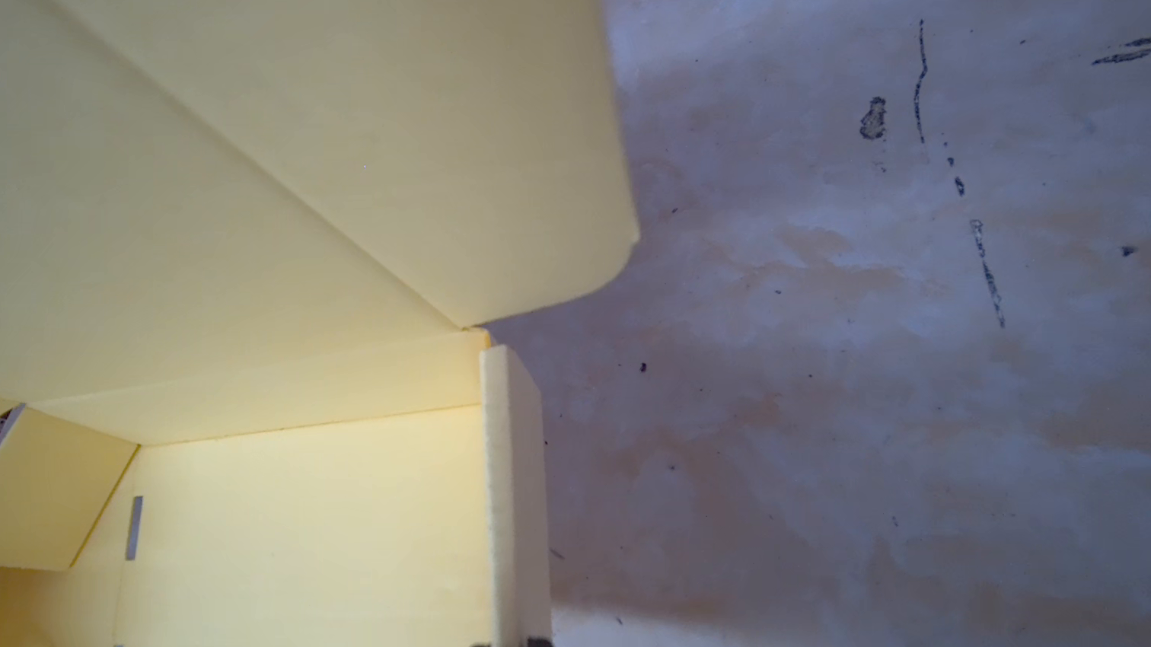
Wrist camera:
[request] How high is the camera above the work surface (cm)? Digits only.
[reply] 20.8
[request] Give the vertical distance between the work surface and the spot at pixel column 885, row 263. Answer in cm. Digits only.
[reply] 0.0
